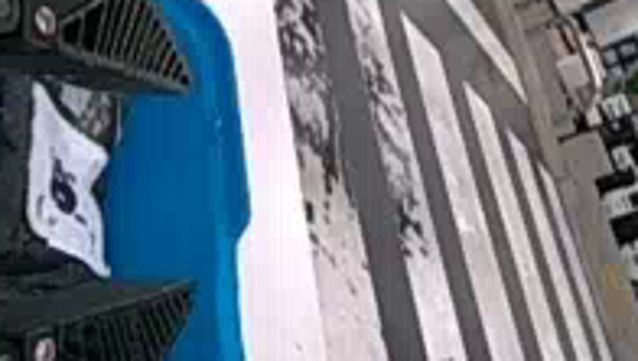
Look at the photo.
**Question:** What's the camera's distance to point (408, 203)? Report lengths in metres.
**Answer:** 2.975

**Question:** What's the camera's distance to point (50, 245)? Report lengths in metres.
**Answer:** 0.270

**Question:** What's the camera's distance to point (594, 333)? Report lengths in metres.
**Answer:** 5.548

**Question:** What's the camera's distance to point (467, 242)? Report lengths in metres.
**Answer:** 3.521

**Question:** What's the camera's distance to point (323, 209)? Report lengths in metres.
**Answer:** 2.309

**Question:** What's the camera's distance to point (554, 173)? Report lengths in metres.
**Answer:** 6.768

